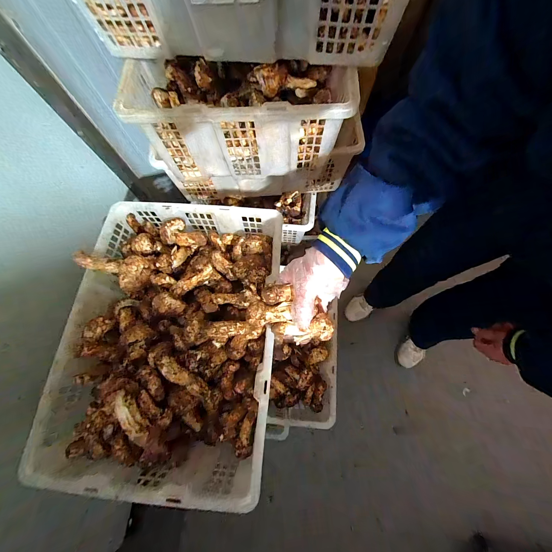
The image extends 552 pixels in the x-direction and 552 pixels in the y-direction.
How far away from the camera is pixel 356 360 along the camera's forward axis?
0.975m

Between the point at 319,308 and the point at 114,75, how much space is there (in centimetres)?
74.9

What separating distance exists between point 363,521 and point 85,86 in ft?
6.452

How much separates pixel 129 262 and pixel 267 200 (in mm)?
446

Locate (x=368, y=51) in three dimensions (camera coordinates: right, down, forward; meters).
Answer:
(0.128, -0.311, 0.328)

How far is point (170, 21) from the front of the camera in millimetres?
318

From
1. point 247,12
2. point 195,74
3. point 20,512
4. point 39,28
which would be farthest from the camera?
point 20,512

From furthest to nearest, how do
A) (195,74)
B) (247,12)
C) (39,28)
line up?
(39,28) → (195,74) → (247,12)

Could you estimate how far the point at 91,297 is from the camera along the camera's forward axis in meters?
0.433

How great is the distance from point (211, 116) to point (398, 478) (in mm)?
1854

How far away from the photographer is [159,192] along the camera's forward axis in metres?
0.918

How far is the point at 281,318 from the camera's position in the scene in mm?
317

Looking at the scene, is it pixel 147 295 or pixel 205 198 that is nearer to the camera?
pixel 147 295

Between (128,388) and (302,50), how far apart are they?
55.2 centimetres

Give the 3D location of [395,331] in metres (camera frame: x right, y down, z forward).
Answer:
(0.490, 0.228, 0.969)

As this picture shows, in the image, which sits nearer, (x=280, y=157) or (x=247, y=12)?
(x=247, y=12)

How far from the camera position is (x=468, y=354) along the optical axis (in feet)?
3.257

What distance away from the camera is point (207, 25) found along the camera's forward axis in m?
0.318

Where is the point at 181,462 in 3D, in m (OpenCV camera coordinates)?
(-0.152, 0.300, 0.382)

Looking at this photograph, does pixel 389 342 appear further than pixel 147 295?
Yes

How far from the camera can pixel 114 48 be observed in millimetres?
353

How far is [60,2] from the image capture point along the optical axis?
18.39 inches

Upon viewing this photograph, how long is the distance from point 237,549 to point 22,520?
848 mm
